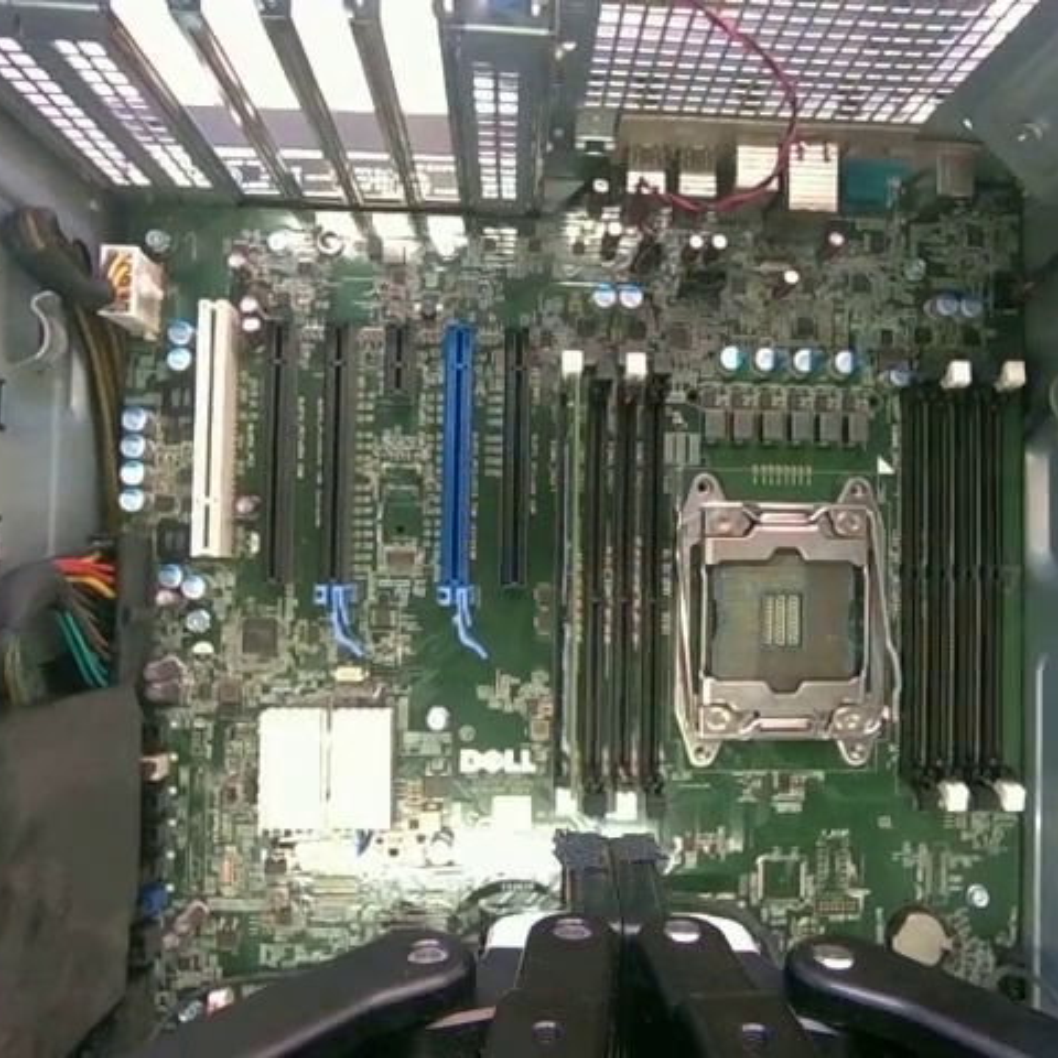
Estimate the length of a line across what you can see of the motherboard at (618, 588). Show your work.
Actual span: about 30.2 cm
Edge pixels: (159, 596), (1018, 582)
Apparent span = sqrt((1018 - 159)^2 + (596 - 582)^2) = 859 px
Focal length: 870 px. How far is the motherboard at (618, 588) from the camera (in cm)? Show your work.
Distance from the camera = focal length * actual span / apparent span = 870 * 30.2 / 859 = 30.6 cm
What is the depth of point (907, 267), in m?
0.318
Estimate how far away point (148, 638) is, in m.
0.292
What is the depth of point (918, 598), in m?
0.311
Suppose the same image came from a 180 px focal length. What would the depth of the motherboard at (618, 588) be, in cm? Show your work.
Distance from the camera = focal length * actual span / apparent span = 180 * 30.2 / 859 = 6.3 cm
